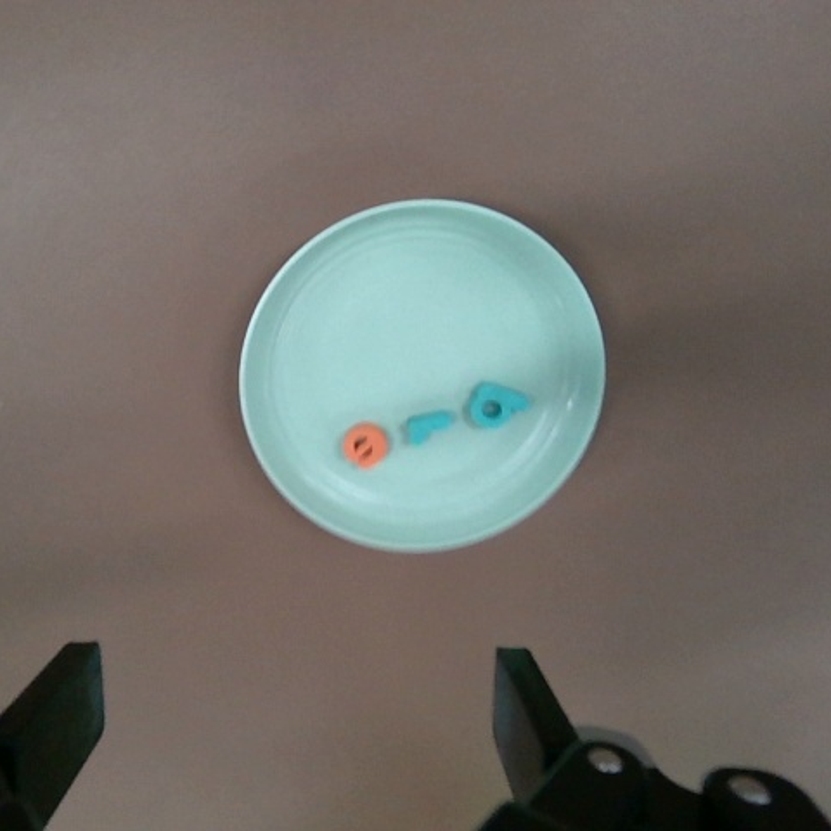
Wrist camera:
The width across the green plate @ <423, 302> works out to 0.199 metres.
